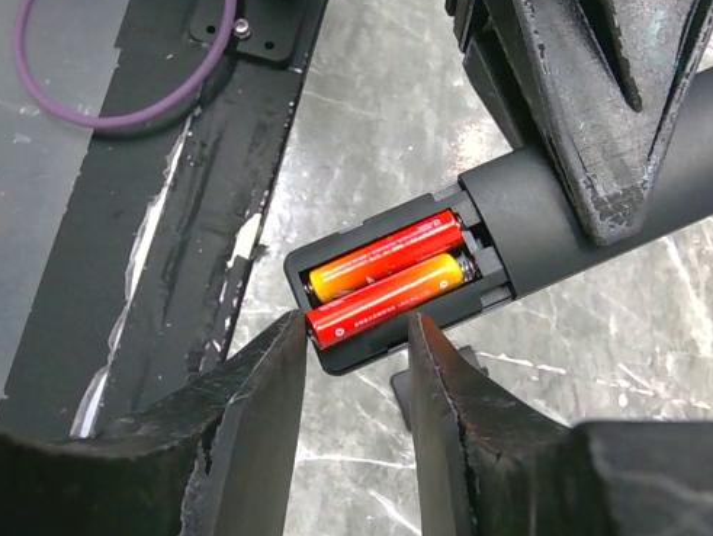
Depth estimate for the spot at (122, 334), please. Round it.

Around 14 inches

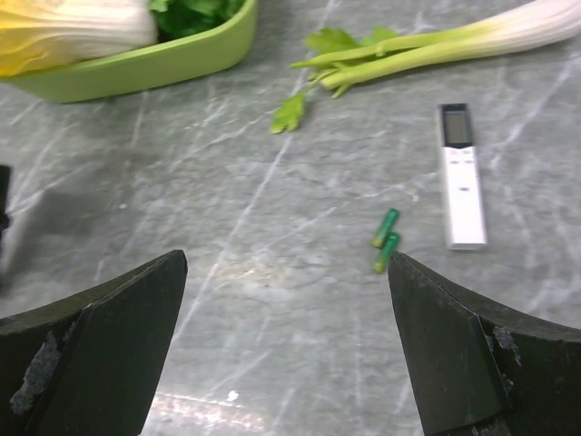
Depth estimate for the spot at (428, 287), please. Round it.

Around 4 inches

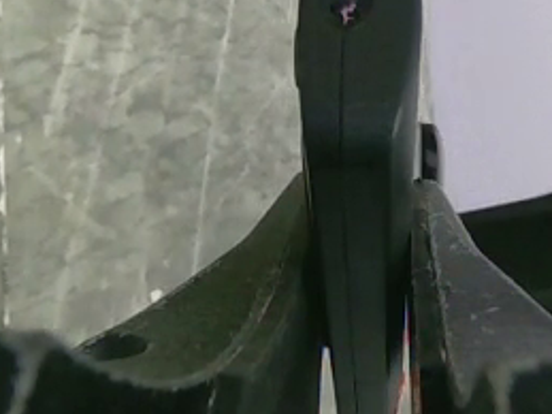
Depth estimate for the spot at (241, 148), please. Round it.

Around 18 inches

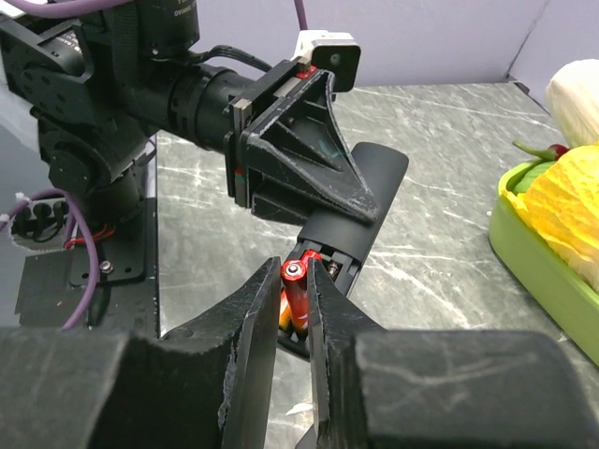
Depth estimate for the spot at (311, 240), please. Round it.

Around 8 inches

